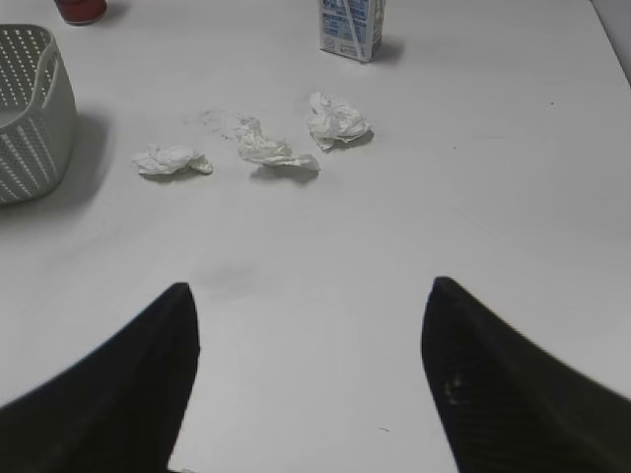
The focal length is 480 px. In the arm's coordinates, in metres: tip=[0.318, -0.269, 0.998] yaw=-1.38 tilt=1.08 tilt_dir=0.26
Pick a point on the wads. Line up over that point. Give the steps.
Wads: pixel (172, 159)
Going straight down, the gripper lands: below the image
Gap right in the image ≈ -0.150 m
Gap up in the image ≈ 0.263 m
Image right, in the arm's axes = (cos(yaw), sin(yaw)) = (cos(-1.38), sin(-1.38)) = (0.190, -0.982)
Image up, in the arm's axes = (-sin(yaw), cos(yaw)) = (0.982, 0.190)
Move = gap right * image right + gap up * image up = -0.150 * (0.190, -0.982) + 0.263 * (0.982, 0.190) = (0.230, 0.197) m
New position = tip + move = (0.318, -0.269) + (0.230, 0.197) = (0.548, -0.072) m
Distance to move = sqrt(0.230^2 + 0.197^2) = 0.303 m
Lined up before moving (within 0.02 m)? 0.303 >= 0.02, so no
